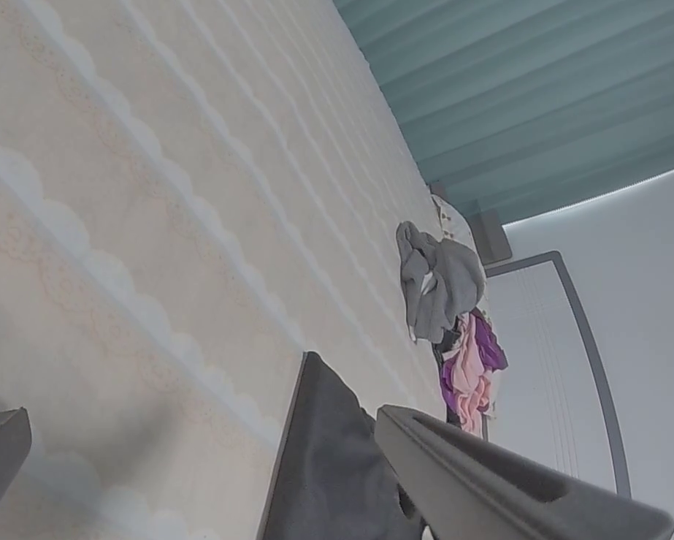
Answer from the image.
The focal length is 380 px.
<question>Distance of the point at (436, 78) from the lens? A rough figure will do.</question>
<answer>roughly 152 centimetres</answer>
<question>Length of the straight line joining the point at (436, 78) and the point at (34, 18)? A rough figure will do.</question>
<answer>roughly 165 centimetres</answer>
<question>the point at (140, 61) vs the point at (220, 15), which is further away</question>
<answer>the point at (220, 15)</answer>
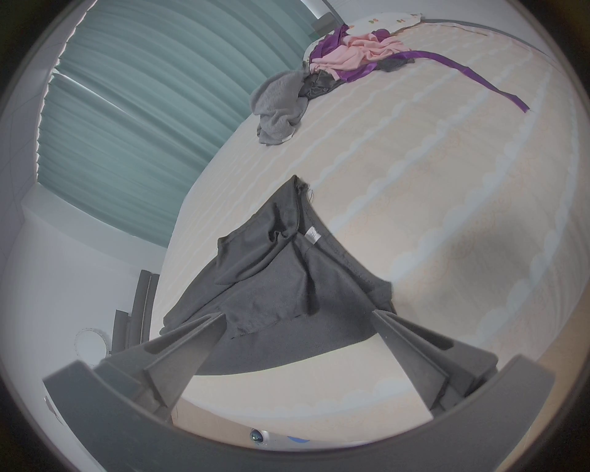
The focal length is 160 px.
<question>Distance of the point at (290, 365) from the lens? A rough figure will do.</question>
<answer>roughly 13 centimetres</answer>
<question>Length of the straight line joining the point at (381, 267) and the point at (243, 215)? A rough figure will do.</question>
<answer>roughly 26 centimetres</answer>
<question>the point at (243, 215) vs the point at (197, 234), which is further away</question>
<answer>the point at (197, 234)</answer>
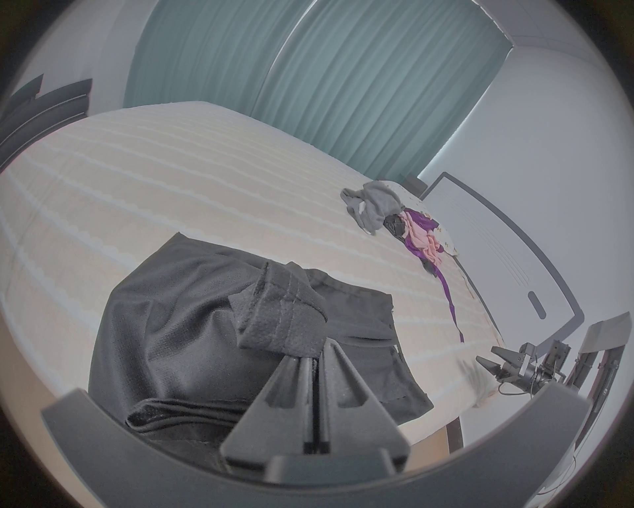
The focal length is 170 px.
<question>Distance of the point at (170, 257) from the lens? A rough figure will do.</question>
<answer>roughly 14 centimetres</answer>
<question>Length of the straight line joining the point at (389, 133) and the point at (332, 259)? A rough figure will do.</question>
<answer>roughly 159 centimetres</answer>
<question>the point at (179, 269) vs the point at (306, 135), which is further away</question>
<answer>the point at (306, 135)</answer>
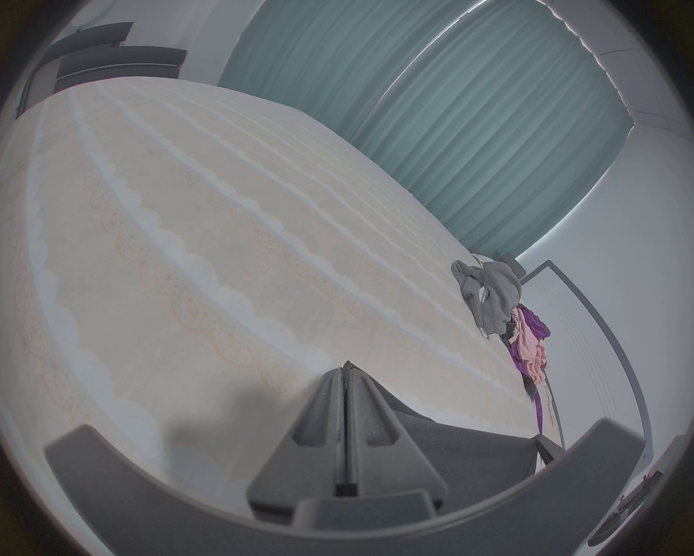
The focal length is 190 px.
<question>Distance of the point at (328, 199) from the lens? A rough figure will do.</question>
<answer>roughly 24 centimetres</answer>
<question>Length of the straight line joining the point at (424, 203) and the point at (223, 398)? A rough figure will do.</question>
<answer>roughly 158 centimetres</answer>
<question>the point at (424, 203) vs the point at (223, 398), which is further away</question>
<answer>the point at (424, 203)</answer>
